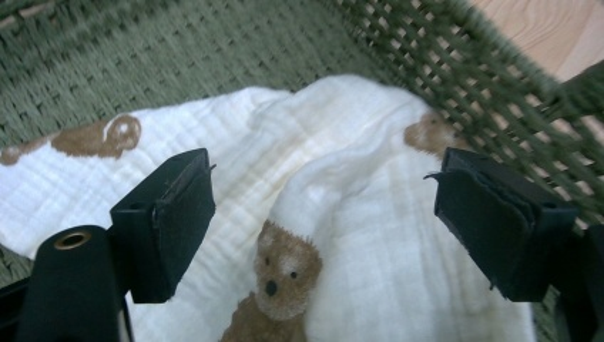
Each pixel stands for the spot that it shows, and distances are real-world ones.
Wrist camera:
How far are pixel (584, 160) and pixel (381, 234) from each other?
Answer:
around 83 millimeters
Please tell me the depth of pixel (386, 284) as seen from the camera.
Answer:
around 144 millimeters
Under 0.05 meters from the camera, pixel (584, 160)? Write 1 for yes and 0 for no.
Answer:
0
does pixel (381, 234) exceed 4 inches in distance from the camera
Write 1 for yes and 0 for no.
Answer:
1
